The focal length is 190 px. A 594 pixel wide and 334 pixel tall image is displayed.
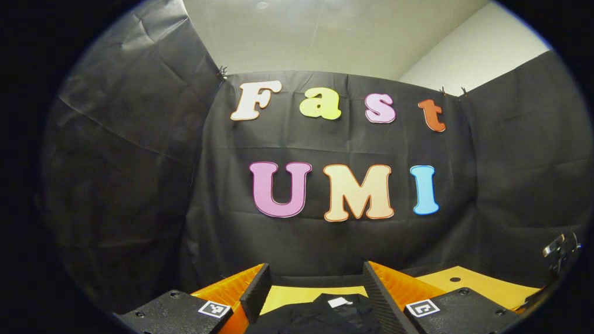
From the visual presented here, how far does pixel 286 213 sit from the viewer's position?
826mm

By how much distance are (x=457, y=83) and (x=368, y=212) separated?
63.01 inches

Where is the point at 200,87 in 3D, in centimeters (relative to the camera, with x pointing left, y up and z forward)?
(55.2, 50.3, 84.7)

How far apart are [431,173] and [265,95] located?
105.6 centimetres

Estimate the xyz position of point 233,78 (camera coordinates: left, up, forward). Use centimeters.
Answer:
(45.9, 69.6, 109.9)

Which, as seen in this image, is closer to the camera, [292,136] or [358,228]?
[358,228]

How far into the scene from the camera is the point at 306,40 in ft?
5.435

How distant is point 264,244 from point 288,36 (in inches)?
87.77

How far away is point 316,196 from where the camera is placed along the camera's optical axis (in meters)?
0.832

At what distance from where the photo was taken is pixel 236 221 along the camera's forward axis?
0.843 meters

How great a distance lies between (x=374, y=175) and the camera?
0.831 metres

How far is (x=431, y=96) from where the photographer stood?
94.2 centimetres

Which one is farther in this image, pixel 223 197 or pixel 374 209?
pixel 223 197

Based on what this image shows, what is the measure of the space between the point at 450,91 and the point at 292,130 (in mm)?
1566

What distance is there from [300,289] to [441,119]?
4.384 feet

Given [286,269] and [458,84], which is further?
[458,84]

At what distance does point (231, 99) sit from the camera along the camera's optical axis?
103.9 centimetres

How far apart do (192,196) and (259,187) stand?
378 mm

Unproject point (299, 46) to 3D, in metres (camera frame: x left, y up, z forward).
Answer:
(0.025, 1.622, 1.765)

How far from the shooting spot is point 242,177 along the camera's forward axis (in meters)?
0.903

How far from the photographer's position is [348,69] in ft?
6.873
